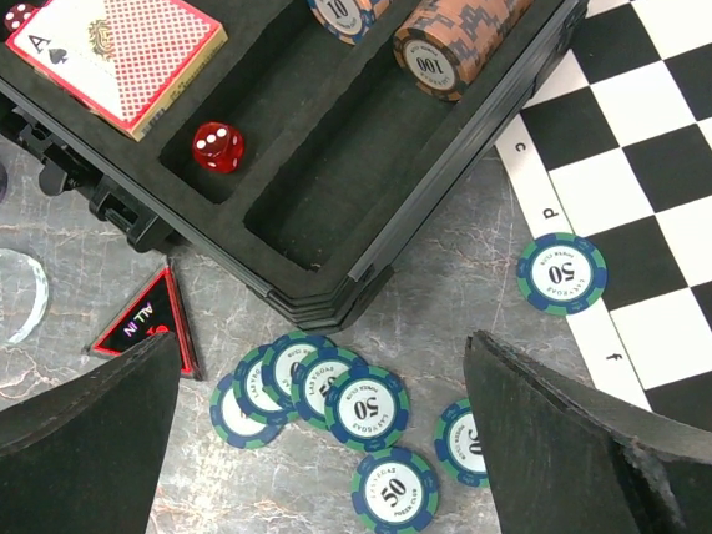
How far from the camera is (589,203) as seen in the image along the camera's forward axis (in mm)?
267

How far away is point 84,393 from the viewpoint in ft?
0.311

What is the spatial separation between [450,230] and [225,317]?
0.125 metres

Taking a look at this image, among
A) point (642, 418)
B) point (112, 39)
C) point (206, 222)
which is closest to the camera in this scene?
point (642, 418)

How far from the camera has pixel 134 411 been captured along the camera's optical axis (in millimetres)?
110

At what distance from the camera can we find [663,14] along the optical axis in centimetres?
28.5

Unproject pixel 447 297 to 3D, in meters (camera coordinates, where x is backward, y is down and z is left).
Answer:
(-0.267, 0.015, -0.044)

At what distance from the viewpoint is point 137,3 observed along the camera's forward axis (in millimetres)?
250

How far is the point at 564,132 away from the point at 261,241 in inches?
6.47

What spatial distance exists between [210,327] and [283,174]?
0.325 feet

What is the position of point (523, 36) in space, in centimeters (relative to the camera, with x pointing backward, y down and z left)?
(-23.5, -9.8, -7.1)

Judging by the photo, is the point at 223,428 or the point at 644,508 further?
the point at 223,428

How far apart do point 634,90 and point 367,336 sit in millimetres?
181

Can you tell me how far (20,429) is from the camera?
3.03 inches

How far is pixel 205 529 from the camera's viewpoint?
0.256 metres

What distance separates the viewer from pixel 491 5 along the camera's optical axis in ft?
0.738

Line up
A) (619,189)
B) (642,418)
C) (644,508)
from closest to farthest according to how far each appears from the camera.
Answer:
(644,508), (642,418), (619,189)

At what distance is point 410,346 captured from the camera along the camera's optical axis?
26.4cm

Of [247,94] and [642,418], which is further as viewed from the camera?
[247,94]

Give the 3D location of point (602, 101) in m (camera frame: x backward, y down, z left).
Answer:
(-0.279, -0.083, -0.124)

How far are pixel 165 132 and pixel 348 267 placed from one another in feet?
0.344

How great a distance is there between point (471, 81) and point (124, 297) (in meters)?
0.211

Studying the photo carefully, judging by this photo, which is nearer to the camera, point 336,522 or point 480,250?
point 336,522
